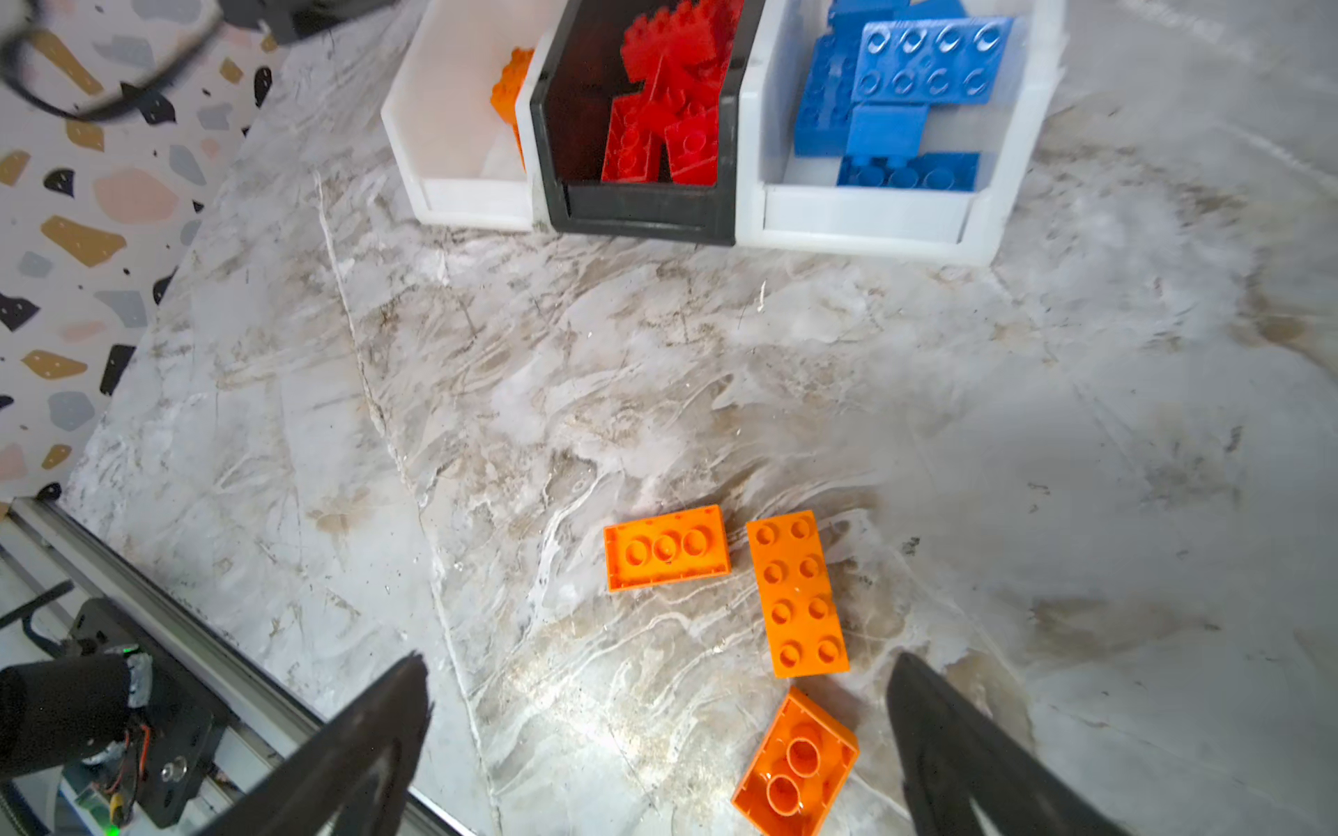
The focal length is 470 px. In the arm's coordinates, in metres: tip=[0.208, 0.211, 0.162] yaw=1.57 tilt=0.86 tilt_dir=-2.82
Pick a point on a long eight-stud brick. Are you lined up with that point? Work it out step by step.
Long eight-stud brick: at (796, 594)
Going straight down, the gripper lands at: (760, 624)
Offset right in the image ≈ 0.020 m
Offset up in the image ≈ 0.013 m
Image right, in the arm's axes = (cos(yaw), sin(yaw)) = (cos(1.57), sin(1.57)) = (0.001, 1.000)
Image up, in the arm's axes = (-sin(yaw), cos(yaw)) = (-1.000, 0.001)
Move = offset right × image right + offset up × image up = 0.020 × (0.001, 1.000) + 0.013 × (-1.000, 0.001) = (-0.013, 0.020) m
Goal = tip + move = (0.208, 0.211) + (-0.013, 0.020) = (0.195, 0.231) m
Length of the move = √((-0.013)² + 0.020²) = 0.024 m
Lined up (within 0.02 m)? 0.024 ≥ 0.02, so no
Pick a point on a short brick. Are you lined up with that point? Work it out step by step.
Short brick: at (667, 548)
Going straight down, the gripper lands at: (760, 624)
Offset right in the image ≈ -0.043 m
Offset up in the image ≈ 0.034 m
Image right, in the arm's axes = (cos(yaw), sin(yaw)) = (cos(1.57), sin(1.57)) = (0.001, 1.000)
Image up, in the arm's axes = (-sin(yaw), cos(yaw)) = (-1.000, 0.001)
Move = offset right × image right + offset up × image up = -0.043 × (0.001, 1.000) + 0.034 × (-1.000, 0.001) = (-0.034, -0.043) m
Goal = tip + move = (0.208, 0.211) + (-0.034, -0.043) = (0.174, 0.168) m
Length of the move = √((-0.034)² + (-0.043)²) = 0.055 m
Lined up (within 0.02 m)? 0.055 ≥ 0.02, so no
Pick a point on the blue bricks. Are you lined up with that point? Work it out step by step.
Blue bricks: at (912, 72)
Going straight down, the gripper lands at: (760, 624)
Offset right in the image ≈ 0.100 m
Offset up in the image ≈ 0.240 m
Image right, in the arm's axes = (cos(yaw), sin(yaw)) = (cos(1.57), sin(1.57)) = (0.001, 1.000)
Image up, in the arm's axes = (-sin(yaw), cos(yaw)) = (-1.000, 0.001)
Move = offset right × image right + offset up × image up = 0.100 × (0.001, 1.000) + 0.240 × (-1.000, 0.001) = (-0.240, 0.100) m
Goal = tip + move = (0.208, 0.211) + (-0.240, 0.100) = (-0.032, 0.311) m
Length of the move = √((-0.240)² + 0.100²) = 0.260 m
Lined up (within 0.02 m)? 0.260 ≥ 0.02, so no
